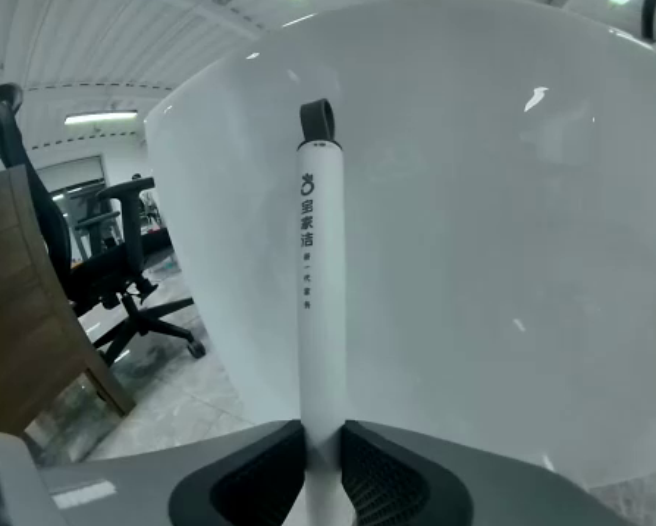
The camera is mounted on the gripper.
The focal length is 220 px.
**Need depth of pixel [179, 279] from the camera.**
Maybe 1785 mm.

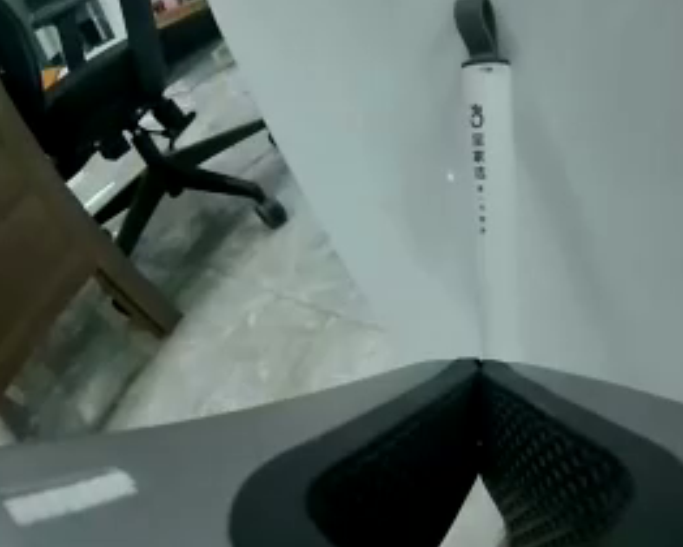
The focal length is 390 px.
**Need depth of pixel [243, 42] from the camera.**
Maybe 231 mm.

